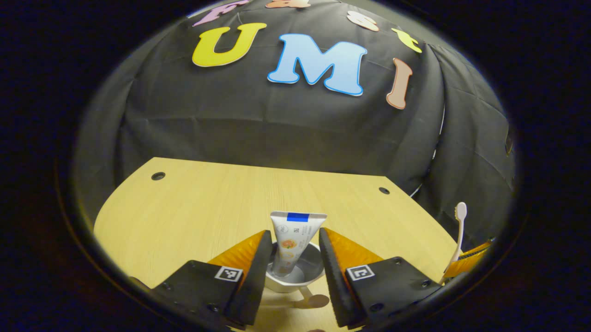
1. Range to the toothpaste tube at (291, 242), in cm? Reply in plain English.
Looks like 13.2 cm.
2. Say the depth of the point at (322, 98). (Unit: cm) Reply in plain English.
52.3 cm, roughly.
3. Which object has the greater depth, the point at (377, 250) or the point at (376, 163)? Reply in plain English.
Probably the point at (376, 163).
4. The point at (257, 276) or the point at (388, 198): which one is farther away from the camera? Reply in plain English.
I'd go with the point at (388, 198).
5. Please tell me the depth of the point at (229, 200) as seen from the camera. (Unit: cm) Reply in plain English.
The depth is 35.4 cm.
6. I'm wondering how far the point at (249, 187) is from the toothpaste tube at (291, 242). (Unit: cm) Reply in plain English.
Roughly 32.3 cm.
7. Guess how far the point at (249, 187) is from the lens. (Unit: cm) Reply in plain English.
Roughly 42.6 cm from the viewpoint.
